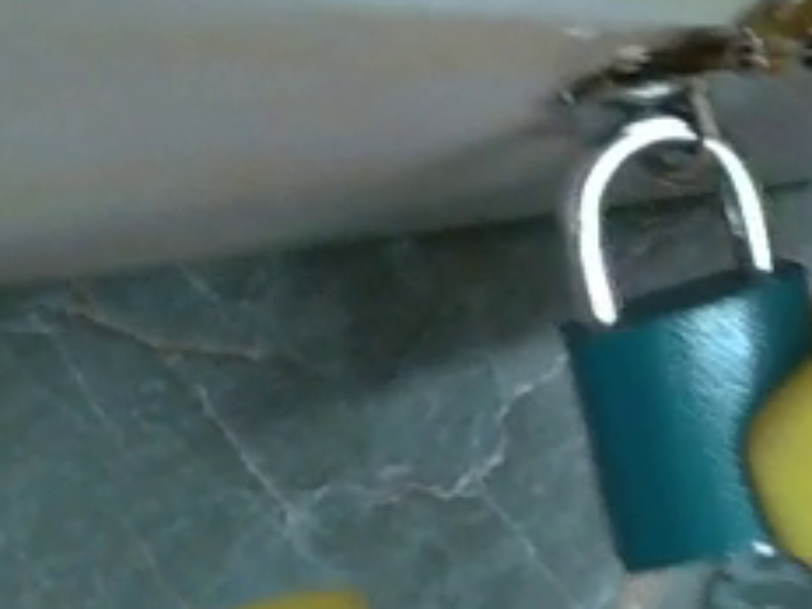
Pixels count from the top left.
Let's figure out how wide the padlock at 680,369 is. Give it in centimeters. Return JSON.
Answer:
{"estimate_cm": 2.4}
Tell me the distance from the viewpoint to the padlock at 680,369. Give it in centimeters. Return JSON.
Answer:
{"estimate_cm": 12.8}
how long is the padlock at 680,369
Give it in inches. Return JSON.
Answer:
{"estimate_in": 1.7}
